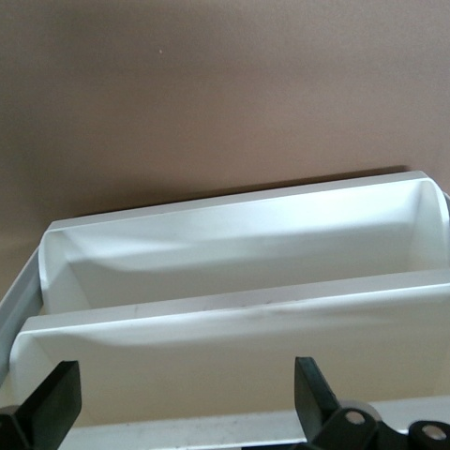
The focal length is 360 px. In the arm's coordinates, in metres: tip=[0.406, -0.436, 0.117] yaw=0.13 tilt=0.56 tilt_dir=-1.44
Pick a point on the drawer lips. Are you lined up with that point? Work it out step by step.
Drawer lips: pixel (237, 308)
Going straight down, the gripper lands at: (189, 366)
Error right in the picture ≈ 0.024 m
Error up in the picture ≈ 0.001 m
Picture right, in the arm's axes = (cos(yaw), sin(yaw)) = (cos(0.13), sin(0.13)) = (0.992, 0.130)
Picture up, in the arm's axes = (-sin(yaw), cos(yaw)) = (-0.130, 0.992)
Move = error right × picture right + error up × picture up = 0.024 × (0.992, 0.130) + 0.001 × (-0.130, 0.992) = (0.024, 0.004) m
Target = tip + move = (0.406, -0.436) + (0.024, 0.004) = (0.430, -0.432) m
Length of the move = √(0.024² + 0.004²) = 0.024 m
Lined up (within 0.02 m)? 0.024 ≥ 0.02, so no
